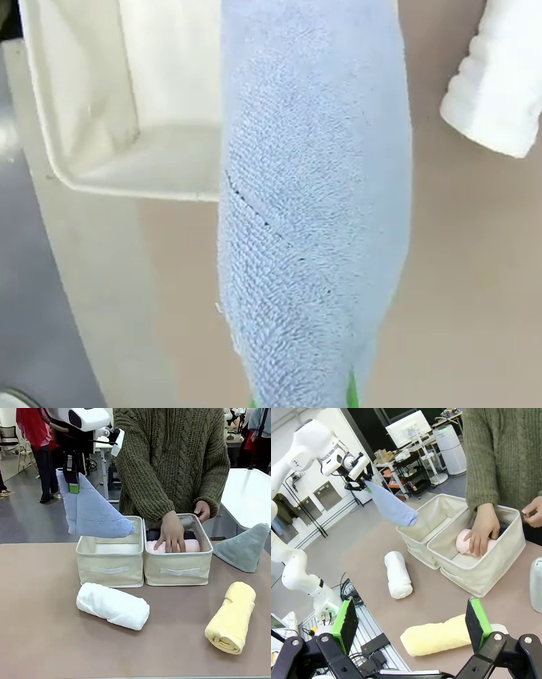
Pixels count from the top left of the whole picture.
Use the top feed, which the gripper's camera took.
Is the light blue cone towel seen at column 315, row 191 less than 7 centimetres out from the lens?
no
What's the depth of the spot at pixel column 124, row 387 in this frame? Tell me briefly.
214.6 centimetres or so.
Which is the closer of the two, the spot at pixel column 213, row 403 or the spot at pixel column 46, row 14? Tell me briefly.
The spot at pixel column 46, row 14 is closer.
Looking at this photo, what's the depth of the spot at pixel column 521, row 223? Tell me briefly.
About 45.8 centimetres from the camera.
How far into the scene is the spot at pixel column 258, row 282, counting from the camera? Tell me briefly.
About 13.0 centimetres.
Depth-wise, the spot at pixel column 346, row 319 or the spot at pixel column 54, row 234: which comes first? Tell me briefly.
I'd say the spot at pixel column 346, row 319.
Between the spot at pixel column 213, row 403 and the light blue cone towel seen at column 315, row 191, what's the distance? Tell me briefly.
It's about 63.8 centimetres.
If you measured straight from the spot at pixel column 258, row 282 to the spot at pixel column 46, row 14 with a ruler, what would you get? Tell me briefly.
It's about 36.3 centimetres.
